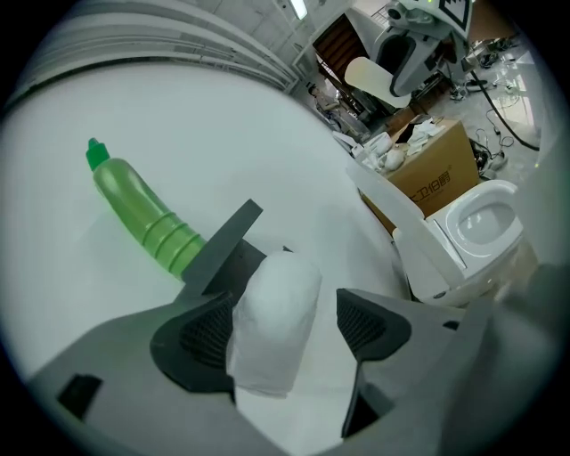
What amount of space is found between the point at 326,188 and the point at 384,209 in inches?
12.23

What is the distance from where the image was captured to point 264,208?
279 millimetres

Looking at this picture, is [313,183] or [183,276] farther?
[313,183]

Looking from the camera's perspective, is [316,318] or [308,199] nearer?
[316,318]

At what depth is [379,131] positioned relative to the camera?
2.137m

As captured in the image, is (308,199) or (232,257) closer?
(232,257)

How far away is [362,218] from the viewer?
25.14 inches

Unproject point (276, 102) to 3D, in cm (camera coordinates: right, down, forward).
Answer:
(-9.3, -110.9, 96.5)

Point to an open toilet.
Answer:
(485,222)

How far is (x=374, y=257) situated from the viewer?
508 millimetres

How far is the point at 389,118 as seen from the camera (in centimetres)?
195.2

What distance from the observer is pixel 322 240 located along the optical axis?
347 mm

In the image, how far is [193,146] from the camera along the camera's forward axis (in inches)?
9.42

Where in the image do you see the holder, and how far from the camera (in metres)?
(223,244), 0.104 metres

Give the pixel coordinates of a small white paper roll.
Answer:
(272, 321)

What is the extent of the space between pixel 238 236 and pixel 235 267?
0.324ft

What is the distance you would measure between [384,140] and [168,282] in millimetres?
1401

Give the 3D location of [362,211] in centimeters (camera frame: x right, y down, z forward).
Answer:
(43.6, -7.7, 70.6)

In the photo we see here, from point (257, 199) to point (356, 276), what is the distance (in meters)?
0.357

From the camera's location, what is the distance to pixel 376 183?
25.7cm
